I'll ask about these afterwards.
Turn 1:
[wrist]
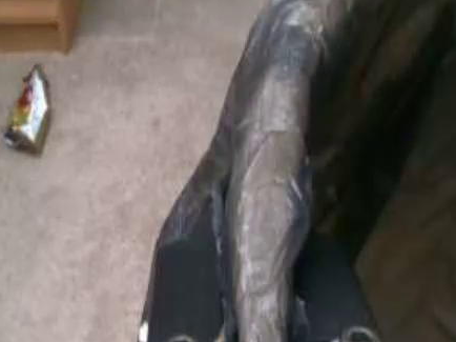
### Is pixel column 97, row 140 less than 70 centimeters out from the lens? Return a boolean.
false

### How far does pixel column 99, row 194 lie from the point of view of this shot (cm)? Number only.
86.7

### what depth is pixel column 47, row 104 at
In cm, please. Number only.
99.6

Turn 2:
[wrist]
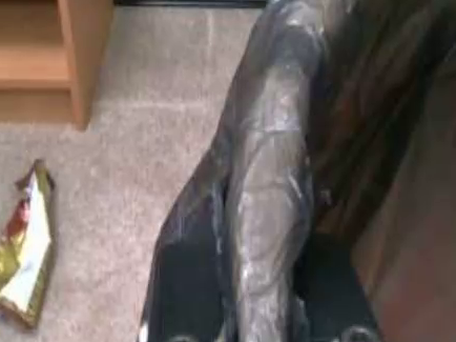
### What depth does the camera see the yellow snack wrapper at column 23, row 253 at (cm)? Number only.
63.1

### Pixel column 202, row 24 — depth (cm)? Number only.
105.2

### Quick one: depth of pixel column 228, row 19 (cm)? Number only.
107.1

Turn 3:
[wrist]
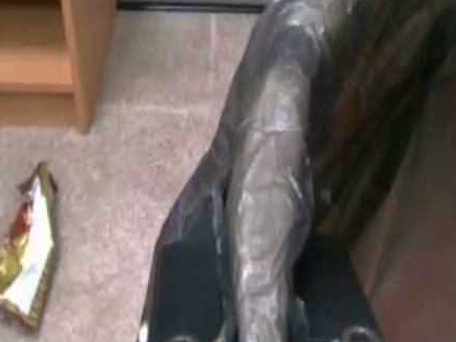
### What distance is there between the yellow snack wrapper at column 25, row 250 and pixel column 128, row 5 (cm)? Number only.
56.8

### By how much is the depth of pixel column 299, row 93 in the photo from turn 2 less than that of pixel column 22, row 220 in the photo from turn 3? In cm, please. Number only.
53.2

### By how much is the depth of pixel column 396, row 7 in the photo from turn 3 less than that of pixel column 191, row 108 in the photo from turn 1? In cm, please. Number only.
89.1

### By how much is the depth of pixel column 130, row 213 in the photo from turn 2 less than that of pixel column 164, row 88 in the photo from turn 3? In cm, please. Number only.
20.1

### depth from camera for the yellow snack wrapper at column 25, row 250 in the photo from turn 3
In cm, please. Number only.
62.8

